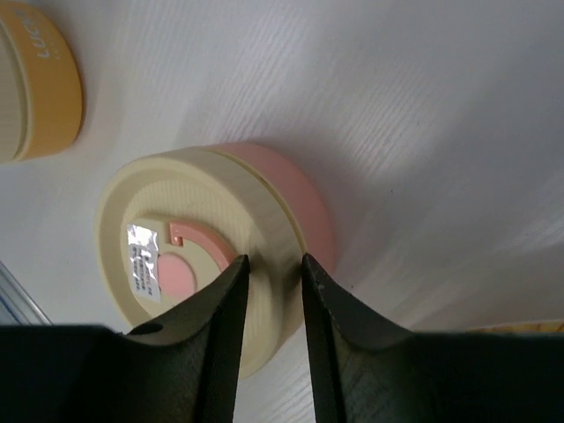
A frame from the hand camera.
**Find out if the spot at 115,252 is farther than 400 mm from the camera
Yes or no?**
No

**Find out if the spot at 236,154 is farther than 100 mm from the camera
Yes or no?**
Yes

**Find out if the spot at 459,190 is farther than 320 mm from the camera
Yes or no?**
No

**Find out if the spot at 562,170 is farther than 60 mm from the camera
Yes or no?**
Yes

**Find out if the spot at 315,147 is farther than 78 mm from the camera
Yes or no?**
Yes

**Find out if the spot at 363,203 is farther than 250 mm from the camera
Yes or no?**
No

